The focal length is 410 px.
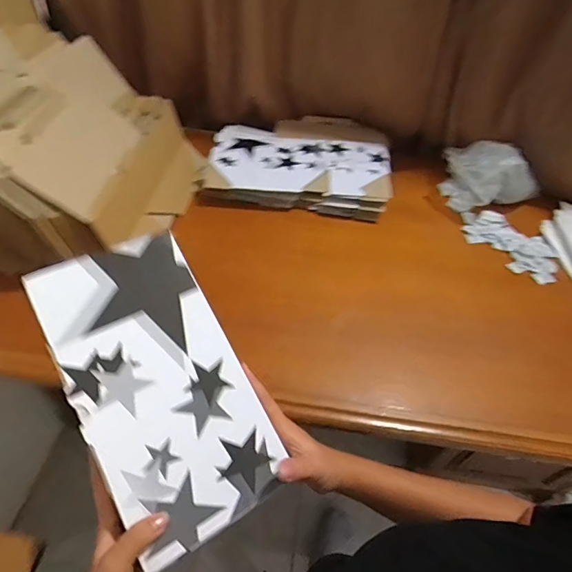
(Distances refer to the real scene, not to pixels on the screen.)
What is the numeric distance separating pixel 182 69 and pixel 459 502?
1.104 m

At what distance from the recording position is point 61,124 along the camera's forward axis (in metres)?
0.719

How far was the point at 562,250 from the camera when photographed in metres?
0.925

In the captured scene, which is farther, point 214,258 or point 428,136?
point 428,136

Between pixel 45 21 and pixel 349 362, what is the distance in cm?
109.7

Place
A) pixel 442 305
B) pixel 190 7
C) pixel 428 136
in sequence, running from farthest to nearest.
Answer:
pixel 428 136 → pixel 190 7 → pixel 442 305

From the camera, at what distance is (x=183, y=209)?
957 mm

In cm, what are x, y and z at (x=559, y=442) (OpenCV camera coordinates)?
(43.6, 24.8, 66.0)

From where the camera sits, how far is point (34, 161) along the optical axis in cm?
67.2

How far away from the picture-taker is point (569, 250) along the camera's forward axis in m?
0.934

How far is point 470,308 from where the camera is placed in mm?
825

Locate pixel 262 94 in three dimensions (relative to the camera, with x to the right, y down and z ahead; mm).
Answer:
(-62, -500, 1083)

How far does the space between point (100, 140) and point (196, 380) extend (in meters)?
0.581

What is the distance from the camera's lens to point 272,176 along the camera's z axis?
0.961 meters

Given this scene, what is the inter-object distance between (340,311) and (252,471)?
453mm

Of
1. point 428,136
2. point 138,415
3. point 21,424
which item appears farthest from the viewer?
point 428,136

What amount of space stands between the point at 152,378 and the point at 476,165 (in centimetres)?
83.5

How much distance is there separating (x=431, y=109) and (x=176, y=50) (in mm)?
647

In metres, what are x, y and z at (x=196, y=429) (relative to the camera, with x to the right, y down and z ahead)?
(-0.081, 0.131, 0.378)

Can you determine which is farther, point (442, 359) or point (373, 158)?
point (373, 158)

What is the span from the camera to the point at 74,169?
2.354ft

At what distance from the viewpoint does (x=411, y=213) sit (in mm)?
954

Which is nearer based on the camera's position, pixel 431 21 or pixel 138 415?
pixel 138 415
